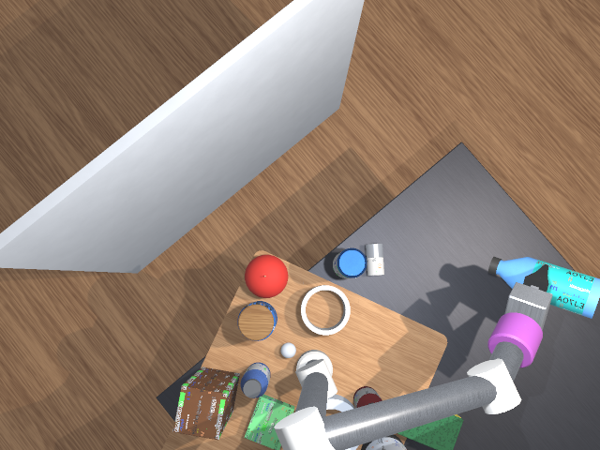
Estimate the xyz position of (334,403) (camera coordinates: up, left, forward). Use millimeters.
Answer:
(-332, -64, 1034)

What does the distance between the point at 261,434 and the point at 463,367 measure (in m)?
0.412

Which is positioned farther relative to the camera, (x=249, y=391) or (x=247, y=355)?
(x=247, y=355)

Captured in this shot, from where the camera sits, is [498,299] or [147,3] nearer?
[498,299]

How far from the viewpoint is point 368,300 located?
1.101 meters

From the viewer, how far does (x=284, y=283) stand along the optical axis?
1048 mm

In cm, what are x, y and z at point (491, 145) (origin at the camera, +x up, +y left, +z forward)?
(25.0, -60.6, 175.7)

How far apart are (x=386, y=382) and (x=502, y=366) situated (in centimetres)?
36.3

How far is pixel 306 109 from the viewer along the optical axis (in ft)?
4.851

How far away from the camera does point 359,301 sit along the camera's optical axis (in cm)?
110.0

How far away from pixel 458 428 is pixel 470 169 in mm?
505

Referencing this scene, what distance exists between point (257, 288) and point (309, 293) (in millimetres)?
101

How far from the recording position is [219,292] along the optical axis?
67.35 inches

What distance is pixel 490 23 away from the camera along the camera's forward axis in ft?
5.892

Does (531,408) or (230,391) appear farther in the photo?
(531,408)

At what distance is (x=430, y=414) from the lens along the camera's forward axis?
0.688 m

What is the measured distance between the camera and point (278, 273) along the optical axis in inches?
40.78

